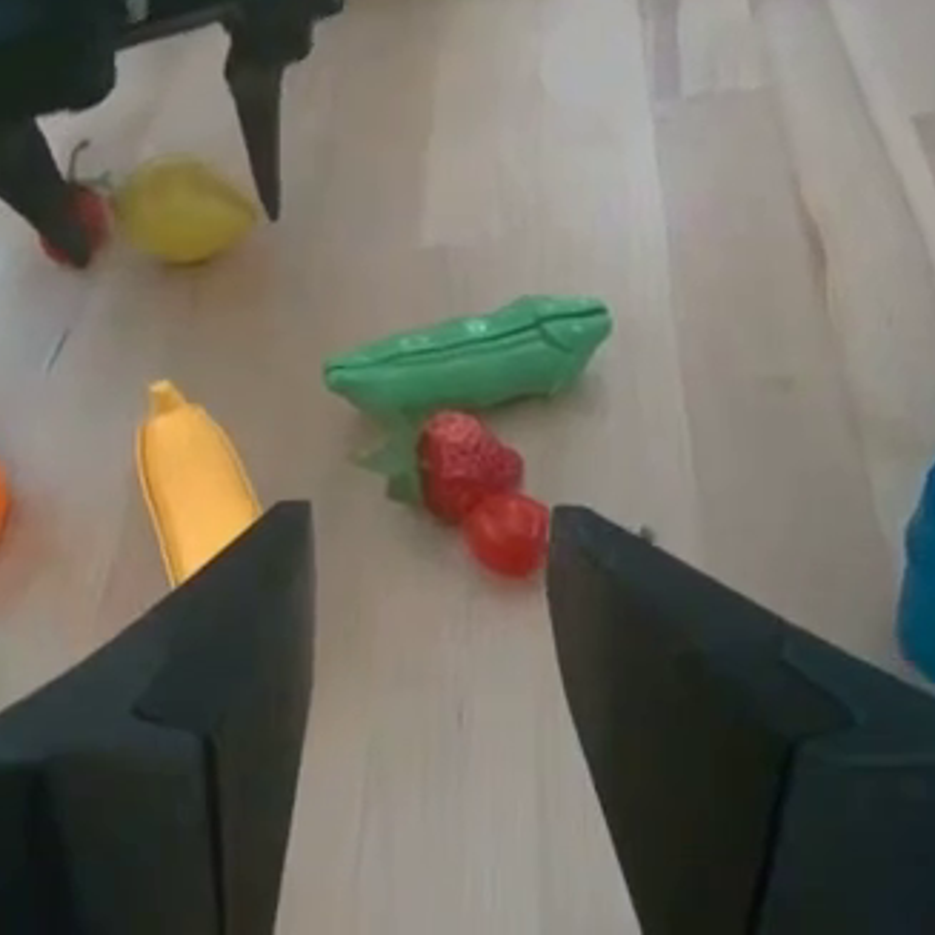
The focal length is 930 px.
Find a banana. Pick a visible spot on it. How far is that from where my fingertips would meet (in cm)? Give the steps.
Where the fingertips would meet: pixel (432, 577), depth ≈ 10.9 cm
Banana: pixel (193, 487), depth ≈ 28.6 cm
Forward = object depth - fingertip depth = 28.6 - 10.9 = 17.7 cm
Right of the fingertips ≈ -5.6 cm
Down from the fingertips ≈ 0.2 cm
Total distance = sqrt(forward^2 + right^2 + down^2) = sqrt(17.7^2 + (-5.6)^2 + 0.2^2) = 18.6 cm
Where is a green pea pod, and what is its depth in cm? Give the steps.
Pixel: (473, 358)
Edge pixels: (351, 400), (609, 324)
Apparent size = sqrt((609 - 351)^2 + (400 - 324)^2) = 269 px
Actual size ≈ 8.7 cm
Distance = focal length * actual size / apparent size = 930 * 8.7 / 269 = 30.1 cm
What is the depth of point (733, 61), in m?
0.401
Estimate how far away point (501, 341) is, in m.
0.301
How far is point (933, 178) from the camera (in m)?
0.337
